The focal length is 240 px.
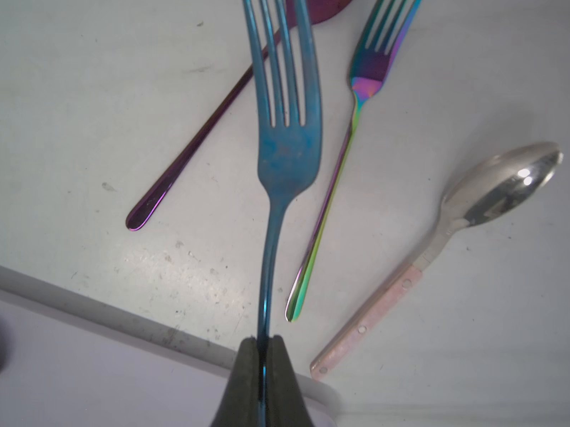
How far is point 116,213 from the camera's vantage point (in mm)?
152

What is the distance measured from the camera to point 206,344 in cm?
18.5

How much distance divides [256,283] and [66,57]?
0.176m

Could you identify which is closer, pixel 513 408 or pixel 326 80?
pixel 326 80

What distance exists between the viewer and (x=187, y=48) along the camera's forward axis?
13.5 cm

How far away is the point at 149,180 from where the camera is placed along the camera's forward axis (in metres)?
0.150

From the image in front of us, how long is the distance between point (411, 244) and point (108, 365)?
250 millimetres

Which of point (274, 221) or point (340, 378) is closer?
point (274, 221)

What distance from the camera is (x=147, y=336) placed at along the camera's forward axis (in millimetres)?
178

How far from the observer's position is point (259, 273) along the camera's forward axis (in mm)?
175

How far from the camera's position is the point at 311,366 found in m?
0.200

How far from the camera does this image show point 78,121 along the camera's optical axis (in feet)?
0.447

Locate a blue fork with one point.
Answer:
[286,155]

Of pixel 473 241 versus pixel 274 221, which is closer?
pixel 274 221

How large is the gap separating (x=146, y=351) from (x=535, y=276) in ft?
1.009

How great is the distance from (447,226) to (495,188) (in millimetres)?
35

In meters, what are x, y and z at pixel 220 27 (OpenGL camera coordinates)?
(-0.037, 0.100, -0.134)

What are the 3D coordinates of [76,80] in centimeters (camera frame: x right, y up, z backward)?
(-12.3, 7.3, -13.1)
